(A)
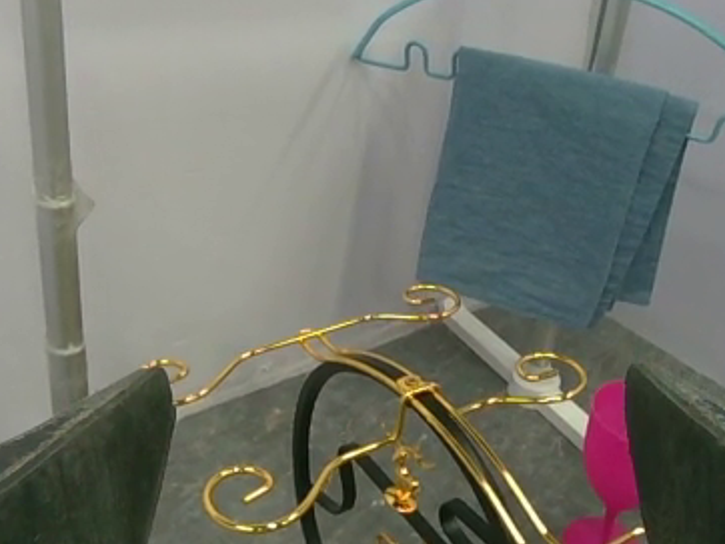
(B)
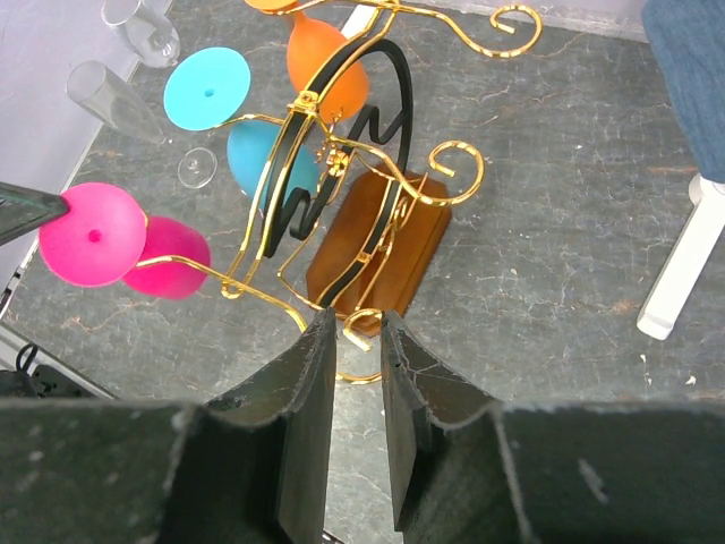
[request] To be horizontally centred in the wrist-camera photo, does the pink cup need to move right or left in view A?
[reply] Left.
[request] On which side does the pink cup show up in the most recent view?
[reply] Left.
